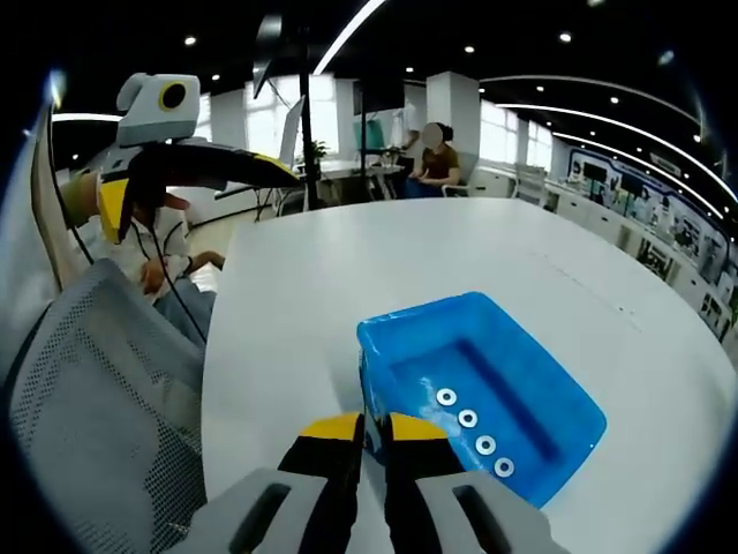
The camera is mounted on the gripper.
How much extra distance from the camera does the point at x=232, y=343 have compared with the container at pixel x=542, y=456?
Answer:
11.1 cm.
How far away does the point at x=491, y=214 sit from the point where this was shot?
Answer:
64.7 cm.
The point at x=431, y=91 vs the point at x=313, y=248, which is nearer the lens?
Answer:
The point at x=313, y=248.
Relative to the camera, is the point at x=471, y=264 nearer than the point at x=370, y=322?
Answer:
No.
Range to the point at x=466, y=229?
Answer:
51.5 cm.
